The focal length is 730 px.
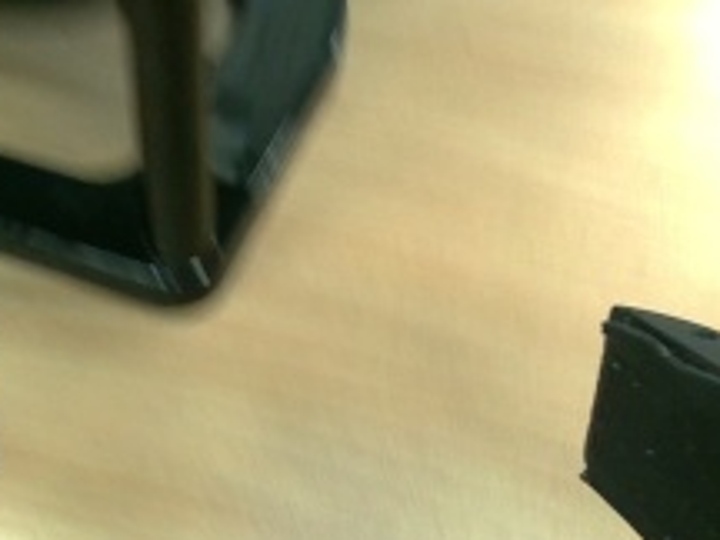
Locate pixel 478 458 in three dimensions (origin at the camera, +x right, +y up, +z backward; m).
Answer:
(0.026, -0.043, -0.169)

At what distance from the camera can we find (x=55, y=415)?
6.25 inches

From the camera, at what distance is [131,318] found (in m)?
0.179

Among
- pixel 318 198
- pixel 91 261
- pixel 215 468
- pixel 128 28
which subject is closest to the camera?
pixel 128 28

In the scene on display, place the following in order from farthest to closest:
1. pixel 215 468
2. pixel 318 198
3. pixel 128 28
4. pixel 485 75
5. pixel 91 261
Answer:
pixel 485 75
pixel 318 198
pixel 91 261
pixel 215 468
pixel 128 28

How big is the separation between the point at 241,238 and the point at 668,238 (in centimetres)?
12.2

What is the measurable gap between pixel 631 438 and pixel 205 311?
116 mm

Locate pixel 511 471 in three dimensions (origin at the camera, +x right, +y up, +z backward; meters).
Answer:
(0.033, -0.045, -0.168)

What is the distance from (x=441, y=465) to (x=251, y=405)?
4.5 centimetres

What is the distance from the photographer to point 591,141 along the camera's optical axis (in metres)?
0.250

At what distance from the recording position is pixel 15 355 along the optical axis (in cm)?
16.7

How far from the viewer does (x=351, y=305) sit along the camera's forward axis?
0.193 metres

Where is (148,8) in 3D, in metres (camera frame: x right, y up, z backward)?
(-0.039, 0.048, -0.130)

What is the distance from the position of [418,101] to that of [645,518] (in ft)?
0.604

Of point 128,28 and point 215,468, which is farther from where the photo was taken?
point 215,468

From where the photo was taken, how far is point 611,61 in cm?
28.4

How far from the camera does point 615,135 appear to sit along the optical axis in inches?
10.02

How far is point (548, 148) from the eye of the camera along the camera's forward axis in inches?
9.69

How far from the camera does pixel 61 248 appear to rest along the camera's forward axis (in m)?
0.178

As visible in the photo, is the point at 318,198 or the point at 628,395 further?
the point at 318,198

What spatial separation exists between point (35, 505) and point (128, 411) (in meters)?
0.029

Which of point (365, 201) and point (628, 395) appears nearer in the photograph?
point (628, 395)

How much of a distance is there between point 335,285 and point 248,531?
0.071 meters
